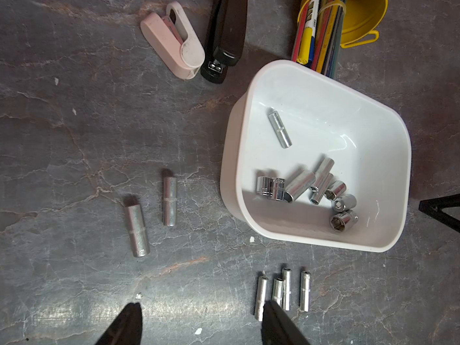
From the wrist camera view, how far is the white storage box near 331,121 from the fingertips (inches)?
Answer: From the end effector fingertips to the white storage box near 331,121 it is 11.8 inches.
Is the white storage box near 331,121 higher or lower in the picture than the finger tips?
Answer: The white storage box near 331,121 is higher in the picture.
